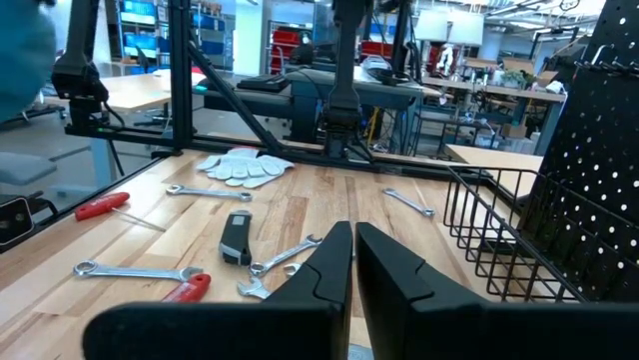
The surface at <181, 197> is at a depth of 52.4 cm.
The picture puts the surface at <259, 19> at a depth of 395.2 cm.
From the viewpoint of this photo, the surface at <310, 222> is 49.7 cm away.
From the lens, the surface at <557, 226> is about 41.6 cm away.
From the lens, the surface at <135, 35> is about 387.0 cm away.
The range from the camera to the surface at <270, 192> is 58.1 cm.
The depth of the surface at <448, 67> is 266.5 cm.
